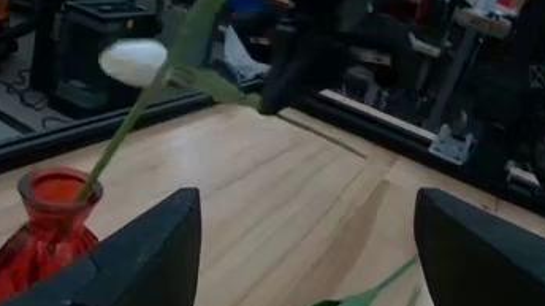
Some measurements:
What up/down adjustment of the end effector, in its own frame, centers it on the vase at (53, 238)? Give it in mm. Down by 72 mm.
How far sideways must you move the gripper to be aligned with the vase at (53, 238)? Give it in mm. Left by 107 mm.
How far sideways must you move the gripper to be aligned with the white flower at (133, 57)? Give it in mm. Left by 68 mm.
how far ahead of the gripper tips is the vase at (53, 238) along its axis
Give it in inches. About 4.1 in.
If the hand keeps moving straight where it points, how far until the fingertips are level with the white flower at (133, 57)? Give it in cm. About 12.2 cm.
